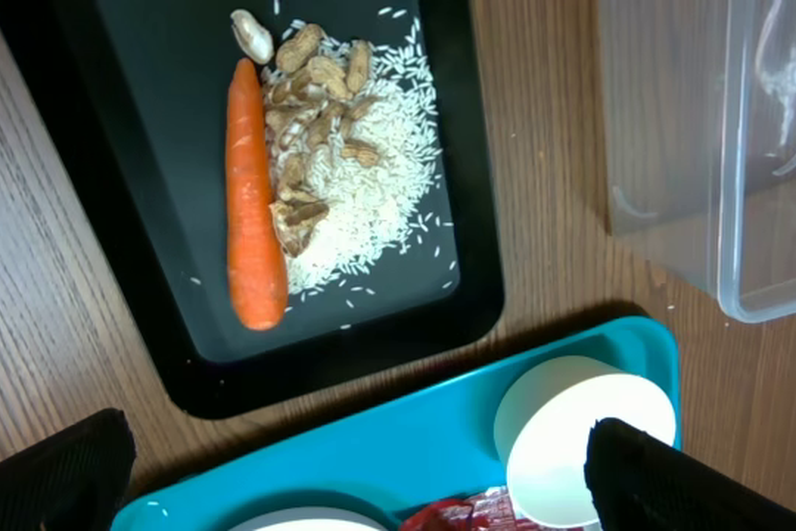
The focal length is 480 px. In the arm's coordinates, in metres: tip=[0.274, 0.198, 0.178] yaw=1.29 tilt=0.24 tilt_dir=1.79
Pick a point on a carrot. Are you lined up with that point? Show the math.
Carrot: at (257, 258)
Going straight down, the gripper lands at: (292, 229)
Gap right in the picture ≈ -0.018 m
Gap up in the picture ≈ -0.014 m
Picture right, in the arm's axes = (cos(yaw), sin(yaw)) = (cos(1.29), sin(1.29)) = (0.277, 0.961)
Picture up, in the arm's axes = (-sin(yaw), cos(yaw)) = (-0.961, 0.277)
Move = gap right · picture right + gap up · picture up = -0.018 · (0.277, 0.961) + (-0.014) · (-0.961, 0.277) = (0.008, -0.021) m
Goal = tip + move = (0.274, 0.198) + (0.008, -0.021) = (0.282, 0.177) m
Length of the move = √(0.008² + (-0.021)²) = 0.022 m
Lined up (within 0.02 m)? 0.022 ≥ 0.02, so no
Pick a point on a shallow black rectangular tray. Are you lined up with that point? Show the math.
Shallow black rectangular tray: at (126, 61)
Going straight down, the gripper lands at: (292, 229)
Gap right in the picture ≈ -0.074 m
Gap up in the picture ≈ 0.079 m
Picture right, in the arm's axes = (cos(yaw), sin(yaw)) = (cos(1.29), sin(1.29)) = (0.277, 0.961)
Picture up, in the arm's axes = (-sin(yaw), cos(yaw)) = (-0.961, 0.277)
Move = gap right · picture right + gap up · picture up = -0.074 · (0.277, 0.961) + 0.079 · (-0.961, 0.277) = (-0.096, -0.049) m
Goal = tip + move = (0.274, 0.198) + (-0.096, -0.049) = (0.178, 0.149) m
Length of the move = √((-0.096)² + (-0.049)²) = 0.108 m
Lined up (within 0.02 m)? 0.108 ≥ 0.02, so no
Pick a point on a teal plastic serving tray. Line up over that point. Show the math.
Teal plastic serving tray: at (404, 456)
Going straight down, the gripper lands at: (292, 229)
Gap right in the picture ≈ 0.076 m
Gap up in the picture ≈ -0.178 m
Picture right, in the arm's axes = (cos(yaw), sin(yaw)) = (cos(1.29), sin(1.29)) = (0.277, 0.961)
Picture up, in the arm's axes = (-sin(yaw), cos(yaw)) = (-0.961, 0.277)
Move = gap right · picture right + gap up · picture up = 0.076 · (0.277, 0.961) + (-0.178) · (-0.961, 0.277) = (0.192, 0.024) m
Goal = tip + move = (0.274, 0.198) + (0.192, 0.024) = (0.466, 0.222) m
Length of the move = √(0.192² + 0.024²) = 0.193 m
Lined up to begin with (within 0.02 m)? 0.193 ≥ 0.02, so no
